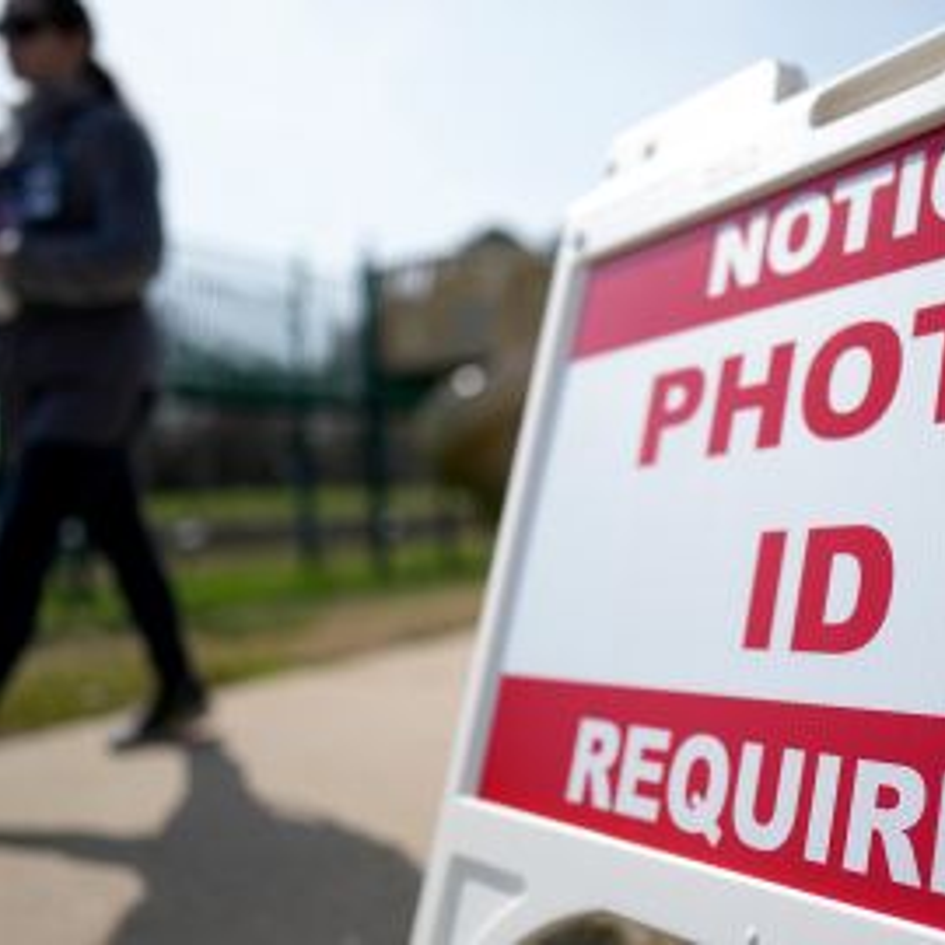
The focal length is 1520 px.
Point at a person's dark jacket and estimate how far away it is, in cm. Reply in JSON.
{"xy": [71, 267], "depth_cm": 318.4}
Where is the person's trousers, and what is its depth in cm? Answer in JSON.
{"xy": [29, 565], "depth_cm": 317.2}
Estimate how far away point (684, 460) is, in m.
2.038
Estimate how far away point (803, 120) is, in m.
2.019
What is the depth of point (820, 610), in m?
1.827
